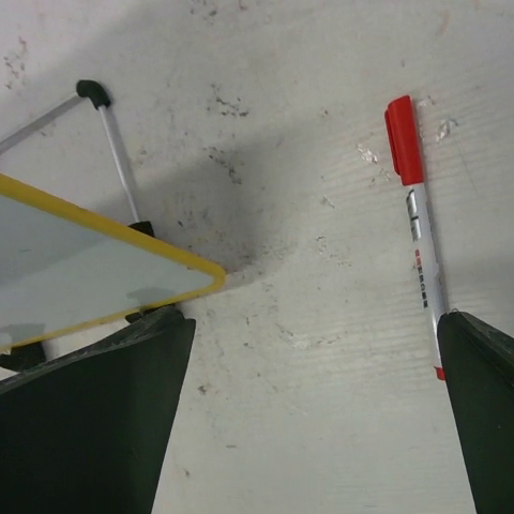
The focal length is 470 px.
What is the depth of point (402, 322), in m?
0.248
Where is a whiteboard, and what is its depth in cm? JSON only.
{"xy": [5, 268], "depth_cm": 21.5}
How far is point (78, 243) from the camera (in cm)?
19.9
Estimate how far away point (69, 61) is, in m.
0.308
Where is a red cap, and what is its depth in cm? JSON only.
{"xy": [399, 111], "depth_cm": 22.3}
